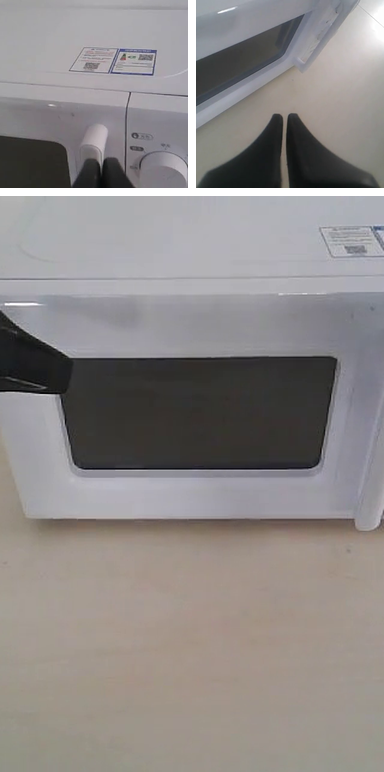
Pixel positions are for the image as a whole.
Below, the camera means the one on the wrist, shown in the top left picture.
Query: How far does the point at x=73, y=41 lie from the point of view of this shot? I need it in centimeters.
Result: 40.8 cm
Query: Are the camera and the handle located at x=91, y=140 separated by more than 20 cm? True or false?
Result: True
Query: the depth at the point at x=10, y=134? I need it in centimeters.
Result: 32.2 cm
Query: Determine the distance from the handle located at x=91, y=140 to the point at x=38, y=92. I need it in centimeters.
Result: 8.0 cm
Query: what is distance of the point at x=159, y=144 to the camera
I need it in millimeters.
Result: 272 mm
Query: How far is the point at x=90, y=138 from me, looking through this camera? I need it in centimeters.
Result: 26.3 cm
